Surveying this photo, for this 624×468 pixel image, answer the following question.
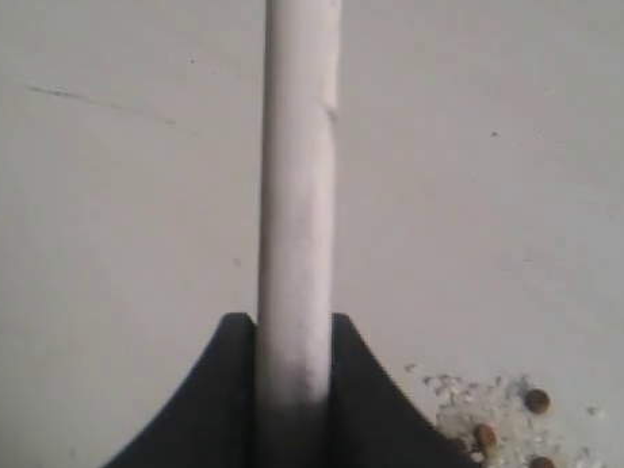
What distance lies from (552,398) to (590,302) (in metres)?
0.05

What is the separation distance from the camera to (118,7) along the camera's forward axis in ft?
1.07

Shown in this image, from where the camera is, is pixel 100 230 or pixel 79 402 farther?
pixel 100 230

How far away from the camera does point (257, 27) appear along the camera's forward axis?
0.34 meters

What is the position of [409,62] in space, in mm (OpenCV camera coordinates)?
(51, -90, 349)

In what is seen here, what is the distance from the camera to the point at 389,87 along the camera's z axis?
0.34m

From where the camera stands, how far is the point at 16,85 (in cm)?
28.6

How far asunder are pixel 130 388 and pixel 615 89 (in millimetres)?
299

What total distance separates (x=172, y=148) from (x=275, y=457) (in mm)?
212

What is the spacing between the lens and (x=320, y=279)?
89 millimetres

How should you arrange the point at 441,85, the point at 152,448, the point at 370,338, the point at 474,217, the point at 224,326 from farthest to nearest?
the point at 441,85 > the point at 474,217 > the point at 370,338 > the point at 224,326 > the point at 152,448

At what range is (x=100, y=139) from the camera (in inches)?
11.00

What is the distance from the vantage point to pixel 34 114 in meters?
0.28

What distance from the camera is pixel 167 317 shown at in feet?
0.80

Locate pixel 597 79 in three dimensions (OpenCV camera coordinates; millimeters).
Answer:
(158, -86, 373)

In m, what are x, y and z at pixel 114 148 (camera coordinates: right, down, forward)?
(-0.084, -0.036, 0.279)

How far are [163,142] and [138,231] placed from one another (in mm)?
47

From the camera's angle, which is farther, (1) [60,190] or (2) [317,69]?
(1) [60,190]

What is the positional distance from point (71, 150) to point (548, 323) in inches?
8.13

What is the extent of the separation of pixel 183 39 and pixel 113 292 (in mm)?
143

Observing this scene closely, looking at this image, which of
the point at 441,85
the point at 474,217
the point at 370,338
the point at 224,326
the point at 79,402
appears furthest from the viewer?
the point at 441,85

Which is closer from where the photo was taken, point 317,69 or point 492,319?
point 317,69

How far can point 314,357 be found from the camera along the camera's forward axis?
0.297 ft
